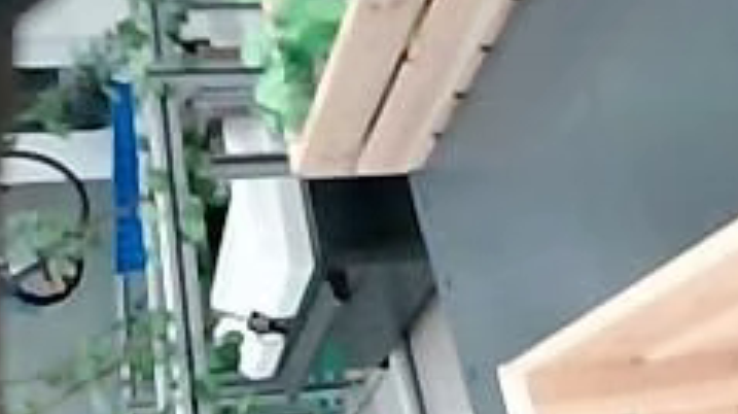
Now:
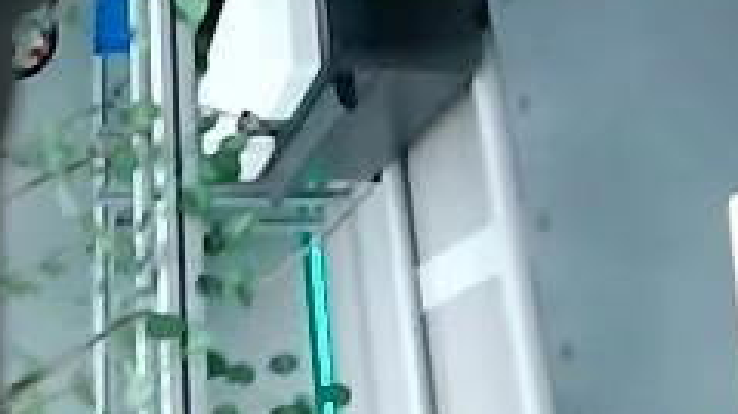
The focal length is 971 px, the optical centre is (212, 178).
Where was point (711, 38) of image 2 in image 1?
[544, 248]
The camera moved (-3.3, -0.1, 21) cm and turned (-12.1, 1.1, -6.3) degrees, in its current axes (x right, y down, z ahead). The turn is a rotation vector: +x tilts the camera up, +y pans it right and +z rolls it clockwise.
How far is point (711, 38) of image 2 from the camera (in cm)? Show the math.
In image 1: (544, 248)
Lens distortion: small
Without the rotation = (544, 248) rotated by (12.1, -1.1, 6.3) degrees = (526, 78)
Disparity in x = 526 − 711 = -185 px
Pixels from centre = 526 − 212 = 314 px
Depth = (focal length × move right − pixels from centre × move ahead) ÷ disparity = (971 × (-3.3) − 314 × 21) ÷ (-185) = (-3204.3 − 6594) ÷ (-185) = -9798.3 ÷ (-185) = 53.0 cm
